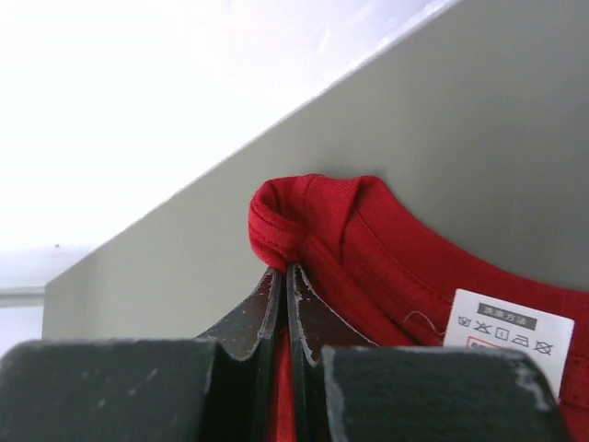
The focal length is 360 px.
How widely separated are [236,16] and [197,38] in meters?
0.017

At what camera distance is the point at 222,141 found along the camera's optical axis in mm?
191

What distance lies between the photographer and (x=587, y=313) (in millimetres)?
83

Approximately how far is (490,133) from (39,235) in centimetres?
37.6

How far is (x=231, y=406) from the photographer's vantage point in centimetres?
4.5

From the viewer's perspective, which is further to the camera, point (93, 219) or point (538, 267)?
point (93, 219)

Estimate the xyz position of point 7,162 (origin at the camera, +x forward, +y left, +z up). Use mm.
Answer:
(199, 160, 34)

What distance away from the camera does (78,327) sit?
1.314 ft

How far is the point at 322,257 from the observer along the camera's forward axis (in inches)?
5.45

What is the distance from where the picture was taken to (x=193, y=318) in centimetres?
21.1

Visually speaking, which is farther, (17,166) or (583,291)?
(17,166)

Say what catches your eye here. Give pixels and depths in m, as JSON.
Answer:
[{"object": "white care label", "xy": [509, 331], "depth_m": 0.094}]

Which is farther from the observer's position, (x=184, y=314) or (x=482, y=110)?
(x=184, y=314)

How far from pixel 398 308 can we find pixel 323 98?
0.297ft

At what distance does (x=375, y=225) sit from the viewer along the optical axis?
0.422 feet

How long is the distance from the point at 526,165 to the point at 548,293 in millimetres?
33

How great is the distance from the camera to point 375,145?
0.129 m

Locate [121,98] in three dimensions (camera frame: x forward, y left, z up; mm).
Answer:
(151, 73, 53)
